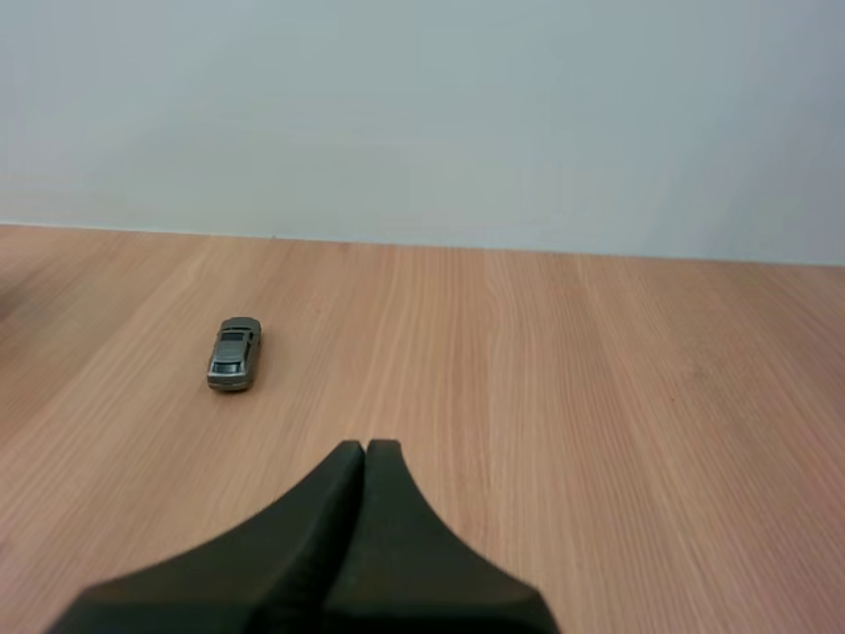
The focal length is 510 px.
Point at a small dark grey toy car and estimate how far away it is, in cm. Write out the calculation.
Pixel: (239, 337)
Edges: (214, 350), (257, 358)
Size in pixels = sqrt((257 - 214)^2 + (358 - 350)^2) = 44 px
Actual size ≈ 2.6 cm
Depth = focal length * actual size / size in pixels = 510 * 2.6 / 44 = 30.1 cm
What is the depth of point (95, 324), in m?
0.375
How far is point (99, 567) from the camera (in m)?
0.225
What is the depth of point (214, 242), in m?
0.490
